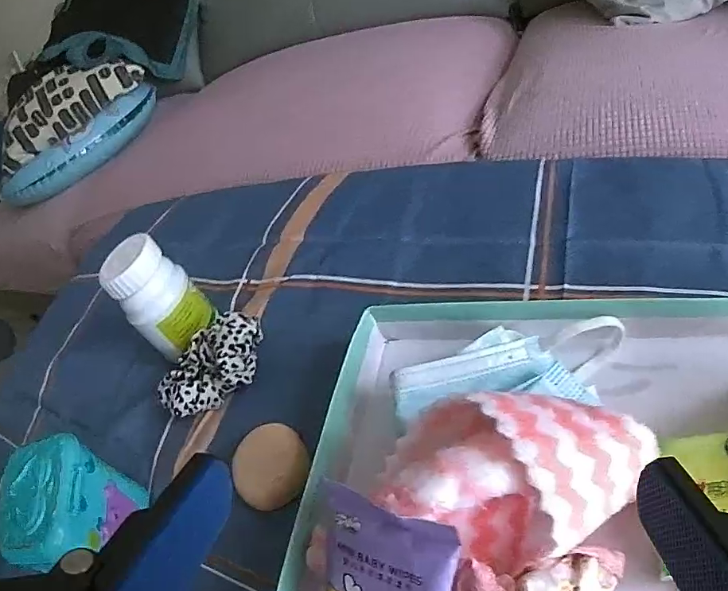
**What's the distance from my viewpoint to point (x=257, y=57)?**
The range from the camera to point (x=257, y=57) is 1.024 m.

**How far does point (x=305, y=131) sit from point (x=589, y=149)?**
The distance separating point (x=589, y=149) and point (x=305, y=131) is roughly 0.349 m.

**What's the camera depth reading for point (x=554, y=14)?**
In camera coordinates, point (x=554, y=14) has a depth of 0.688 m.

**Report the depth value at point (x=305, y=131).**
The depth of point (x=305, y=131) is 0.596 m.

